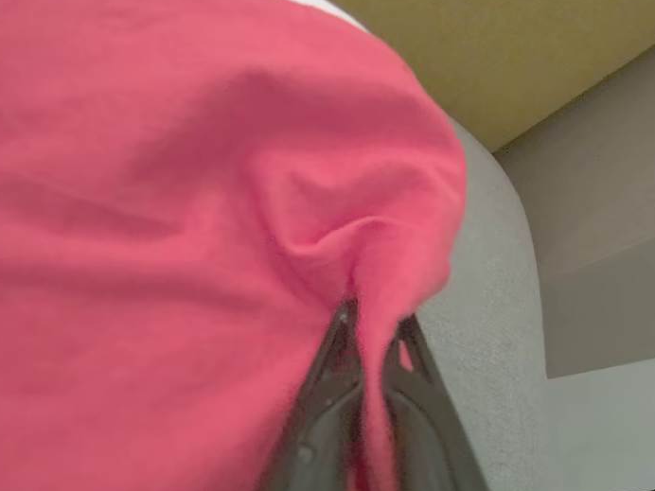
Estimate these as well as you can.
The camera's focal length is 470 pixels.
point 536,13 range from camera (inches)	14.0
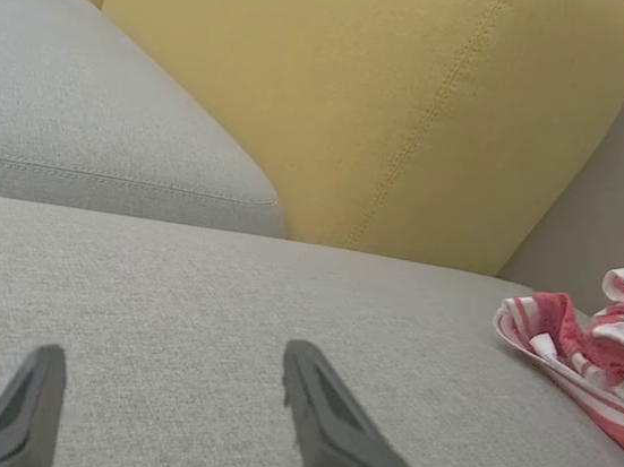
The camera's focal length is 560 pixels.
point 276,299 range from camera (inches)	12.8
